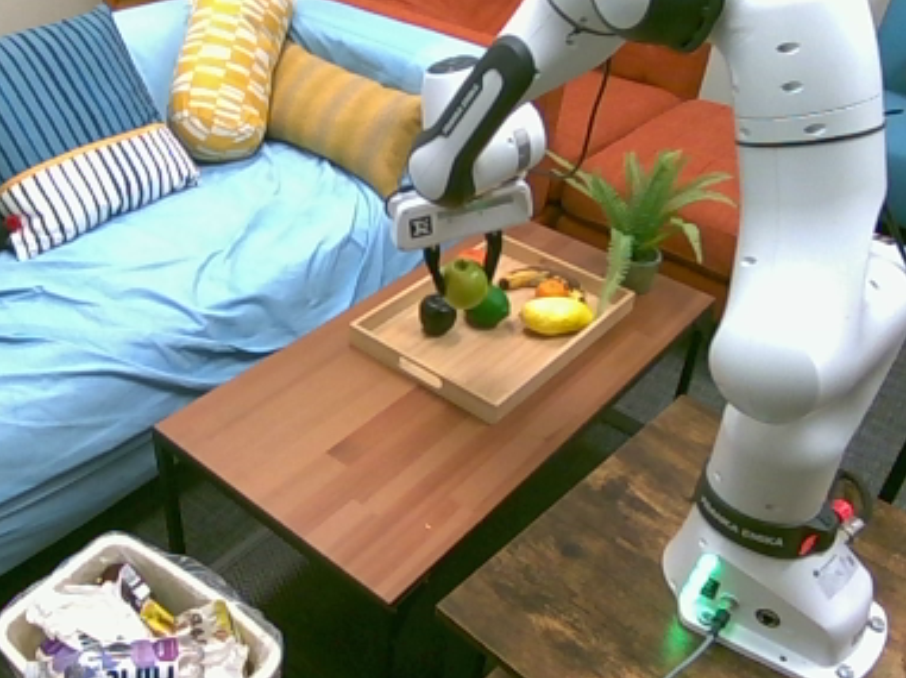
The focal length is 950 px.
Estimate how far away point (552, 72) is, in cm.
96.1
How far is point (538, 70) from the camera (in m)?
0.96
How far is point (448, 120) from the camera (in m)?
1.06
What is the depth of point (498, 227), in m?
1.32
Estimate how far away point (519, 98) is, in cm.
98.3
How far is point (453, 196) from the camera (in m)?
1.10
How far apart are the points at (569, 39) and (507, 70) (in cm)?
6.8
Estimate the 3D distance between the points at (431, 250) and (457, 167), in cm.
26.4
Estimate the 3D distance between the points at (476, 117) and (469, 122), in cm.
1.2
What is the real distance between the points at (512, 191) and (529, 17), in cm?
36.4
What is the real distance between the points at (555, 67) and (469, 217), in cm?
36.6
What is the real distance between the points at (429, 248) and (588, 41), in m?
0.45
